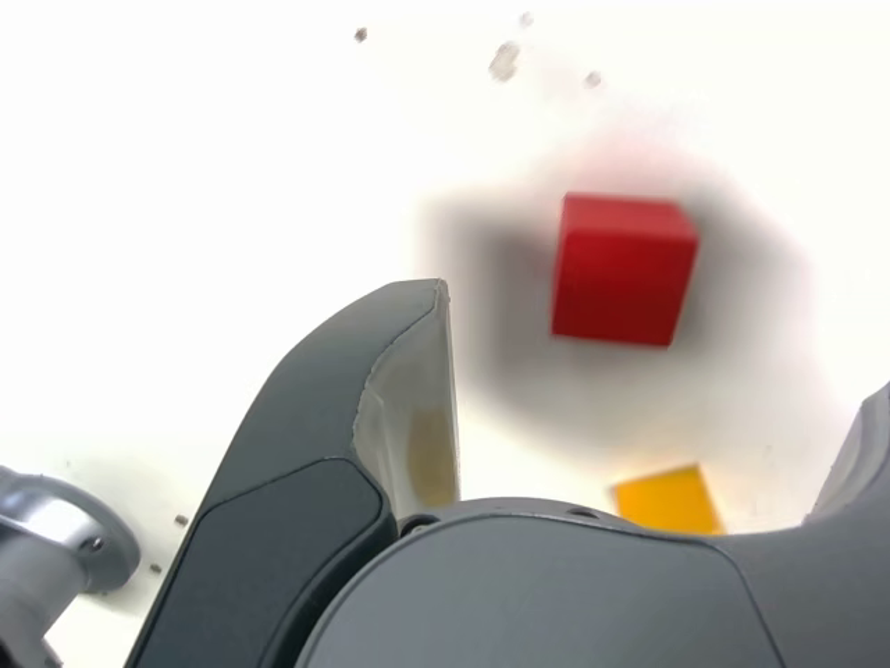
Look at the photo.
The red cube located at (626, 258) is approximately 4cm in width.
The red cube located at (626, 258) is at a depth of 17cm.
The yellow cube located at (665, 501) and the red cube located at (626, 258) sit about 14cm from each other.
